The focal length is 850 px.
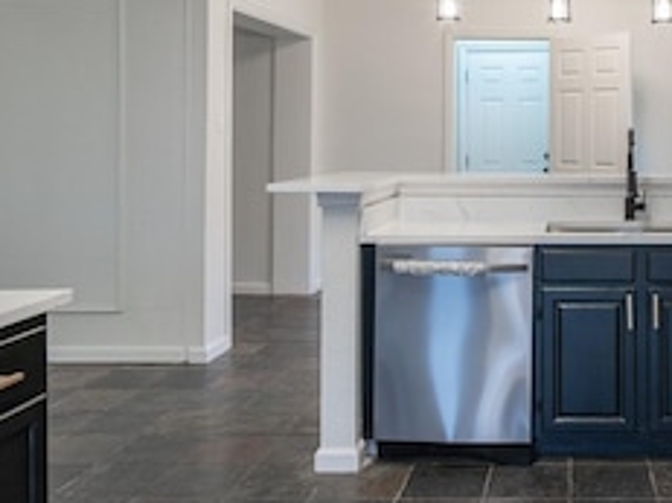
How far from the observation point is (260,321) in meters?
6.27

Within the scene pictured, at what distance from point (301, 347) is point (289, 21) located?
2.33 meters

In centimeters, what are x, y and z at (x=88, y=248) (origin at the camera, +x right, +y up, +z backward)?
(-128, 5, -528)

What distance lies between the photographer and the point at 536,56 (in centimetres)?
671

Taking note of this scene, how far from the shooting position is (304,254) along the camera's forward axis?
7060mm

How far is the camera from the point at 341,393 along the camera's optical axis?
137 inches

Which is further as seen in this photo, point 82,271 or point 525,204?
point 82,271

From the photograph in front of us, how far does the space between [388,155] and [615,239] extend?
3992mm

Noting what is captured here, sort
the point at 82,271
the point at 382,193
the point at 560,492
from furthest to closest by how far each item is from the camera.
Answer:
the point at 82,271, the point at 382,193, the point at 560,492

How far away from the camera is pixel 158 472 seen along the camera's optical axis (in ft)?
12.1

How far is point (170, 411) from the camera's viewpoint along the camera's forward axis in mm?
4436

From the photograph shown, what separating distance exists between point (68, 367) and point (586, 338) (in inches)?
123

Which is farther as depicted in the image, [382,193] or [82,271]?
[82,271]

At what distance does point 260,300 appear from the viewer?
6988mm

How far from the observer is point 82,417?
14.6 ft

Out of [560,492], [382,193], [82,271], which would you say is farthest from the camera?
[82,271]

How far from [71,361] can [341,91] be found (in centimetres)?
291

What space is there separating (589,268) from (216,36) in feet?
9.15

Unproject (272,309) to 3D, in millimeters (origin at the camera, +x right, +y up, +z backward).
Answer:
(-396, -390, -6641)

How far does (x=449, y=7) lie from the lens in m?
4.21

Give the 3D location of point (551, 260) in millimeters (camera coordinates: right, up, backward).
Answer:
(824, -41, -3241)

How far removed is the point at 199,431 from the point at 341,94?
3667mm
